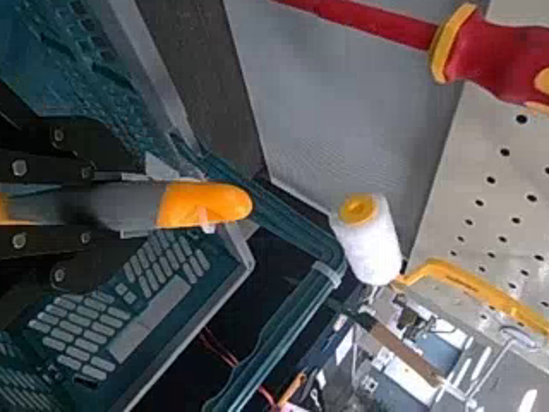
The z-distance from the camera to the point at column 211, row 141 is 19in.
The estimated depth of the point at column 217, row 131 from the camera is 19in.
For the point at column 512, row 43 versus the point at column 402, row 351, the deeper object is the point at column 402, row 351.
Taking depth into account, the point at column 283, row 50 and the point at column 402, row 351 are 13in apart.
The camera's distance to the point at column 283, row 50 comes out to 14in.
From the look of it, the point at column 273, row 83 is 16in from the camera.
The point at column 270, row 42 lies at roughly 15in from the camera.
